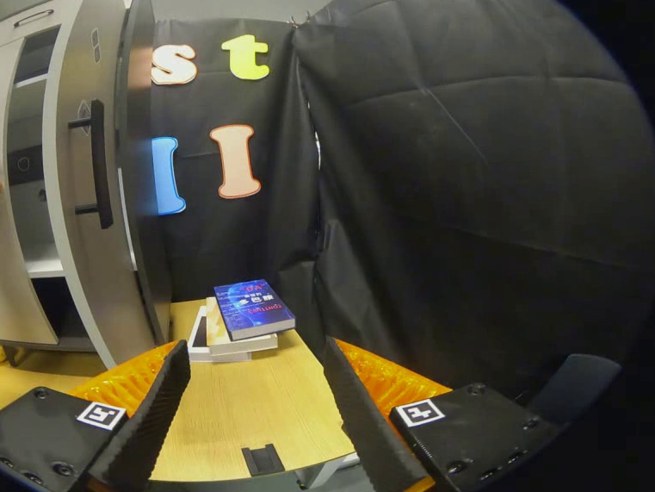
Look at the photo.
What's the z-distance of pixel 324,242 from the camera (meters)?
1.133 m
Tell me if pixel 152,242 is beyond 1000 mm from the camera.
nope
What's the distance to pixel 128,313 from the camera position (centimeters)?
33.2 cm
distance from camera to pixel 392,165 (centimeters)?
73.5 cm
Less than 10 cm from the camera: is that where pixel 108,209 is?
nope
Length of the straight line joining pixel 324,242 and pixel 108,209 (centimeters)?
95.2 cm
